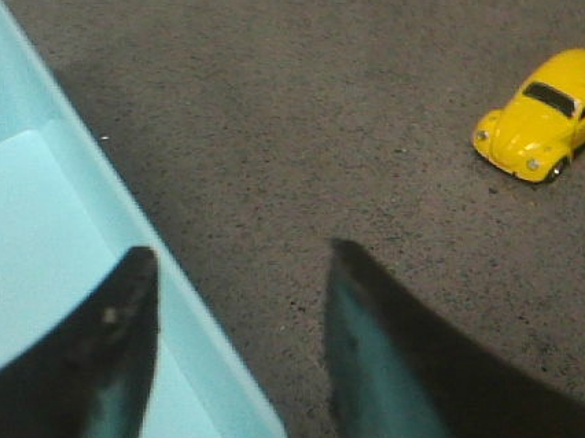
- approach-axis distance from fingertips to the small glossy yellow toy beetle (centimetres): 25.2
